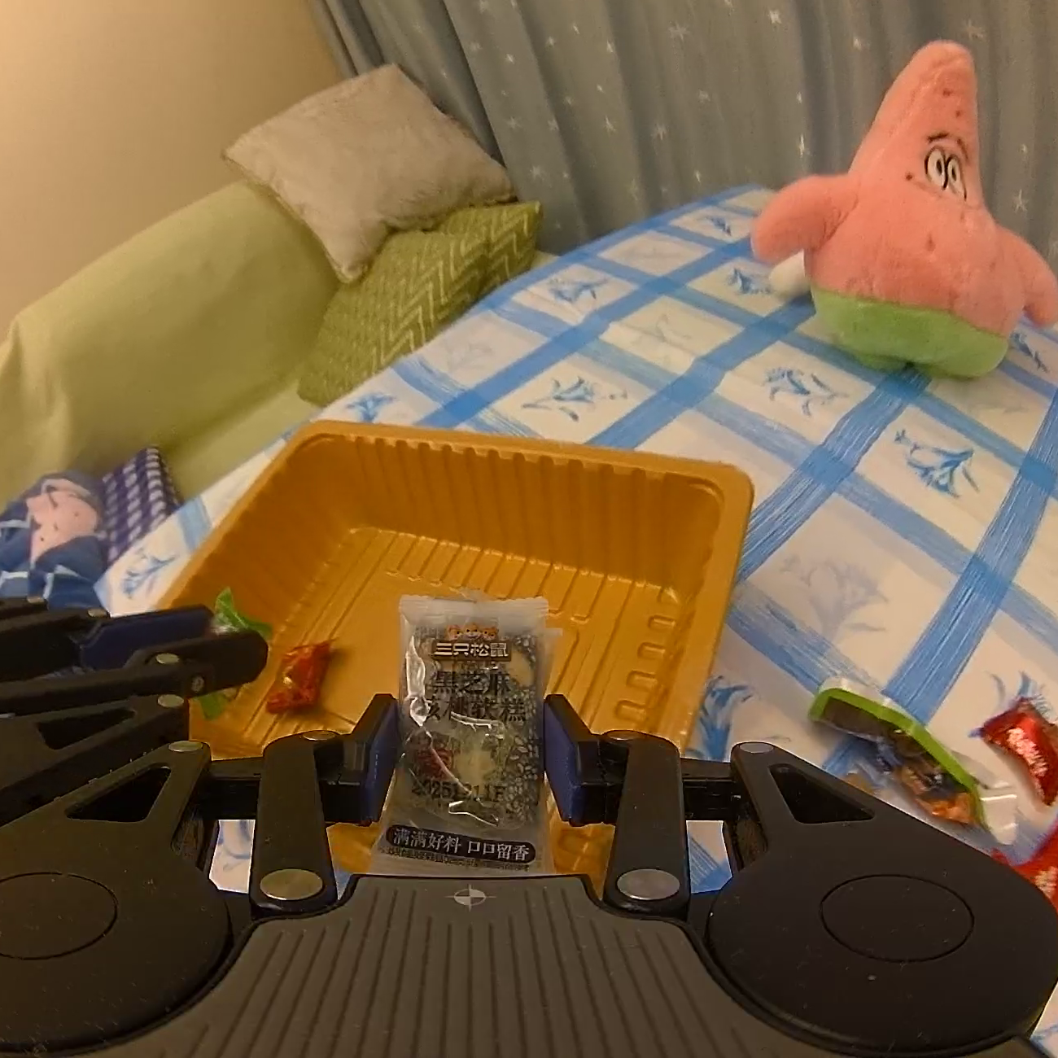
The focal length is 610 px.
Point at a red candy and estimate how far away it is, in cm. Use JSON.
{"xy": [302, 676], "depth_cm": 31.2}
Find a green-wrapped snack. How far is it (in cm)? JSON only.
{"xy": [894, 745], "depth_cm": 19.2}
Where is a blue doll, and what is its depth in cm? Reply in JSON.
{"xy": [48, 538], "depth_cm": 84.6}
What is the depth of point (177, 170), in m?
1.075
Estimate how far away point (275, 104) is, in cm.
111.3
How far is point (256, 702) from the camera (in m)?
0.327
